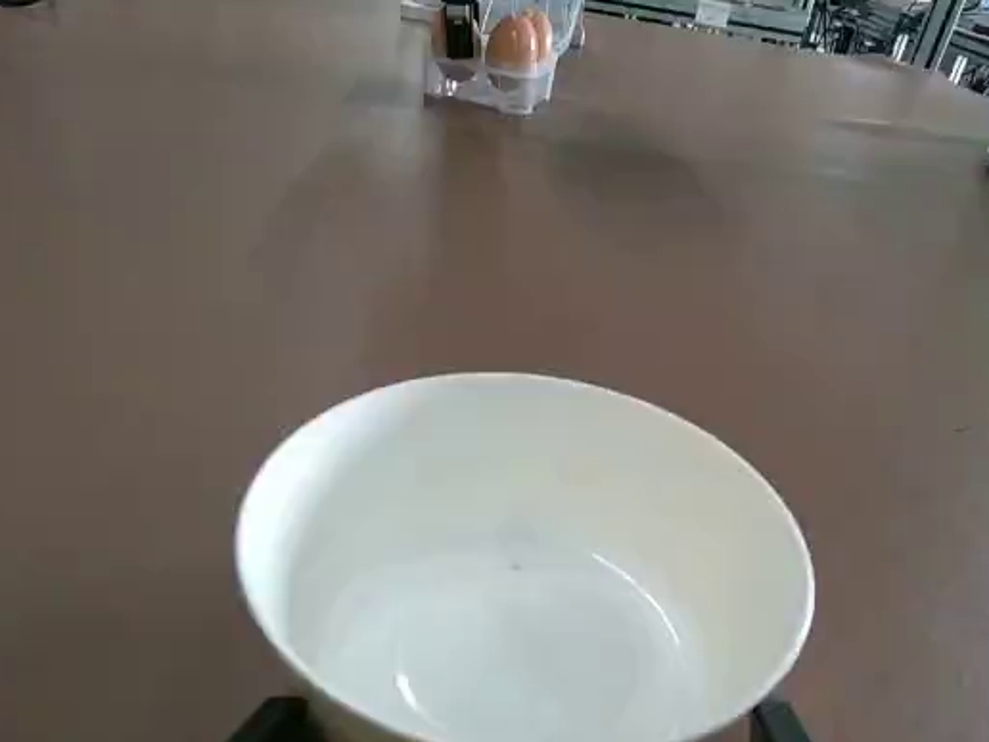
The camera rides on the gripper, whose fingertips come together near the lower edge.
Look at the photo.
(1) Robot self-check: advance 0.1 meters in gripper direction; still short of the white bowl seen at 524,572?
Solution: no
